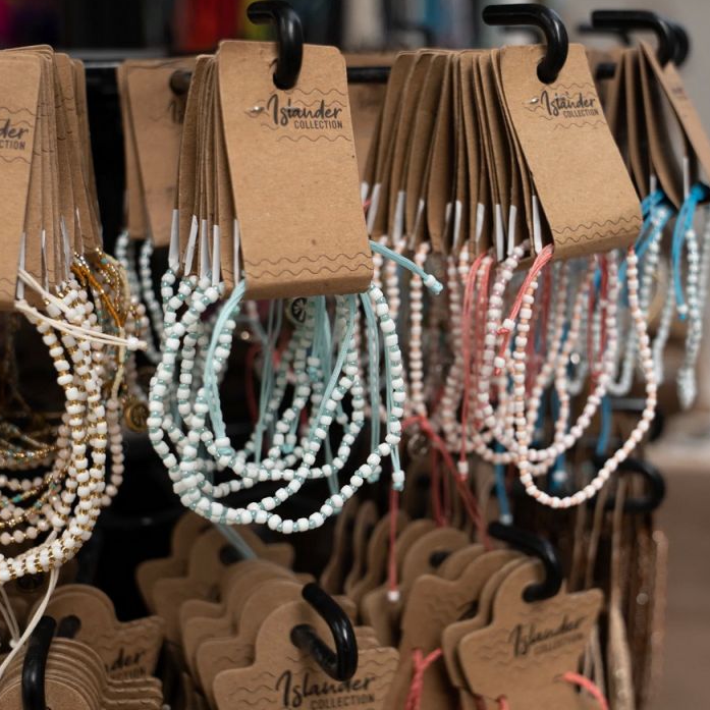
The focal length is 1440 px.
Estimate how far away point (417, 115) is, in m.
0.411
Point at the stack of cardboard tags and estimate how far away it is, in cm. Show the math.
Location: (497, 157)
Opposite edges: (377, 132), (632, 187)
Size in pixels = sqrt((632 - 377)**2 + (187 - 132)**2) = 261 px
True size ~ 7.2 cm
Depth = focal length * true size / size in pixels = 1440 * 7.2 / 261 = 39.7 cm
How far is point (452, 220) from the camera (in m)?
0.414
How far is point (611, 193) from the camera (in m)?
0.395
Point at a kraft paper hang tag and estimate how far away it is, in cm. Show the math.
Location: (292, 173)
Opposite edges: (268, 45), (317, 293)
Size in pixels = sqrt((317 - 268)**2 + (293 - 45)**2) = 253 px
True size ~ 6.3 cm
Depth = focal length * true size / size in pixels = 1440 * 6.3 / 253 = 35.9 cm
